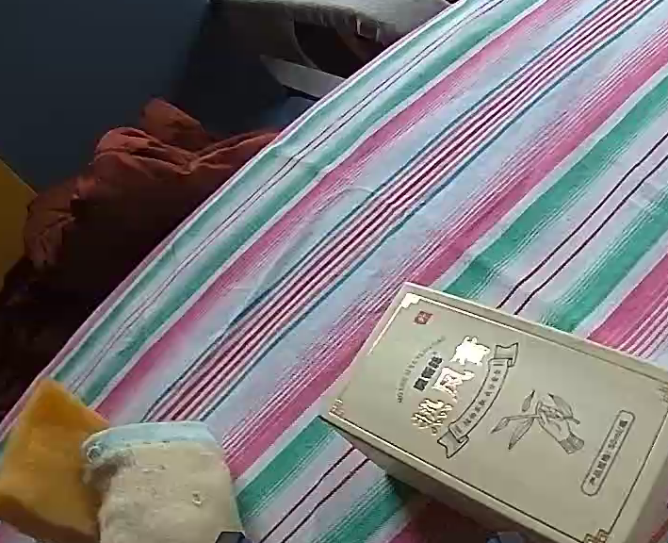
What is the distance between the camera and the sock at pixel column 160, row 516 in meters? roughly 0.184 m
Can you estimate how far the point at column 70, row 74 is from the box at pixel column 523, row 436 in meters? roughly 0.807 m
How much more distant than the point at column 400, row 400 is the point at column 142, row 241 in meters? roughly 0.236 m
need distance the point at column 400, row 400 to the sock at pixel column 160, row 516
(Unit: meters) roughly 0.098 m
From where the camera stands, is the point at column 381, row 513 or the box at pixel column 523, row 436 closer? the box at pixel column 523, row 436
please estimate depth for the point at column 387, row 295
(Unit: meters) roughly 0.251 m
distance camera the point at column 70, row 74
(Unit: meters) roughly 0.735 m
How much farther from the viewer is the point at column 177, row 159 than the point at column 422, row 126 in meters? roughly 0.085 m
